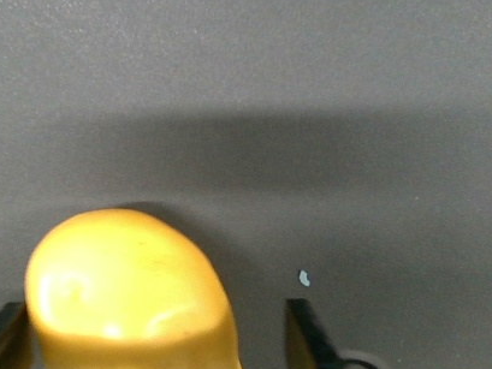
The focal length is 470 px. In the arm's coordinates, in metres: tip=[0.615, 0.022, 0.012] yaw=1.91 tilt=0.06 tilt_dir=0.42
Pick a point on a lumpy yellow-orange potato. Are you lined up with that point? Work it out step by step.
Lumpy yellow-orange potato: at (130, 314)
Going straight down, the gripper lands at: (159, 333)
Gap right in the picture ≈ -0.004 m
Gap up in the picture ≈ 0.027 m
Picture right, in the arm's axes = (cos(yaw), sin(yaw)) = (cos(1.91), sin(1.91)) = (-0.333, 0.943)
Picture up, in the arm's axes = (-sin(yaw), cos(yaw)) = (-0.943, -0.333)
Move = gap right × picture right + gap up × picture up = -0.004 × (-0.333, 0.943) + 0.027 × (-0.943, -0.333) = (-0.024, -0.013) m
Target = tip + move = (0.615, 0.022) + (-0.024, -0.013) = (0.591, 0.009) m
Length of the move = √((-0.024)² + (-0.013)²) = 0.027 m
Lined up (within 0.02 m)? 0.027 ≥ 0.02, so no
